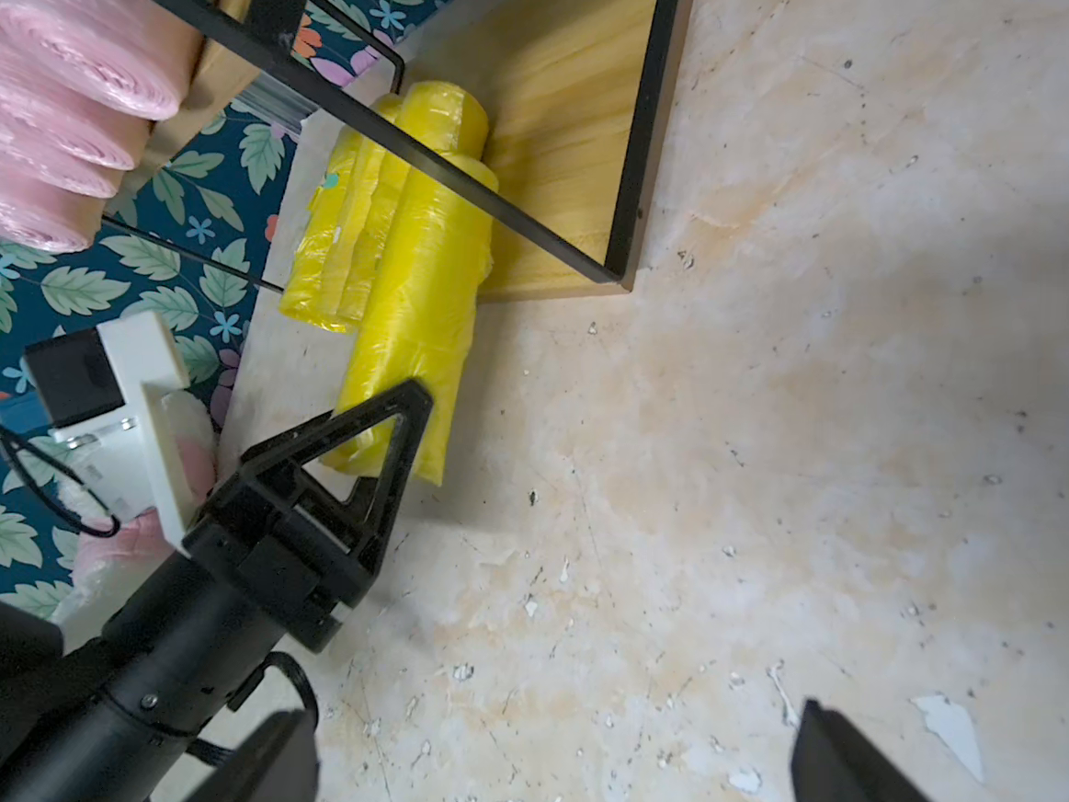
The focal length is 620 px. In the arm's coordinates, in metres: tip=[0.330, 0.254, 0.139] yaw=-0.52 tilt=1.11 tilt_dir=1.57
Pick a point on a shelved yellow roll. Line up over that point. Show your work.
Shelved yellow roll: at (301, 293)
Going straight down, the gripper lands at: (855, 723)
Offset right in the picture ≈ -0.288 m
Offset up in the picture ≈ 0.236 m
Picture right, in the arm's axes = (cos(yaw), sin(yaw)) = (cos(-0.52), sin(-0.52)) = (0.868, -0.497)
Picture up, in the arm's axes = (-sin(yaw), cos(yaw)) = (0.497, 0.868)
Move = offset right × picture right + offset up × picture up = -0.288 × (0.868, -0.497) + 0.236 × (0.497, 0.868) = (-0.133, 0.348) m
Target = tip + move = (0.330, 0.254) + (-0.133, 0.348) = (0.197, 0.602) m
Distance to move = √((-0.133)² + 0.348²) = 0.373 m
Already lined up (within 0.02 m)? 0.373 ≥ 0.02, so no
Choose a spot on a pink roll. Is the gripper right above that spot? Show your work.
Pink roll: at (44, 216)
Going straight down, the gripper lands at: (855, 723)
Offset right in the picture ≈ -0.239 m
Offset up in the picture ≈ 0.187 m
Picture right, in the arm's axes = (cos(yaw), sin(yaw)) = (cos(-0.52), sin(-0.52)) = (0.868, -0.497)
Picture up, in the arm's axes = (-sin(yaw), cos(yaw)) = (0.497, 0.868)
Move = offset right × picture right + offset up × picture up = -0.239 × (0.868, -0.497) + 0.187 × (0.497, 0.868) = (-0.115, 0.281) m
Target = tip + move = (0.330, 0.254) + (-0.115, 0.281) = (0.215, 0.535) m
Distance to move = √((-0.115)² + 0.281²) = 0.304 m
Lined up (within 0.02 m)? 0.304 ≥ 0.02, so no
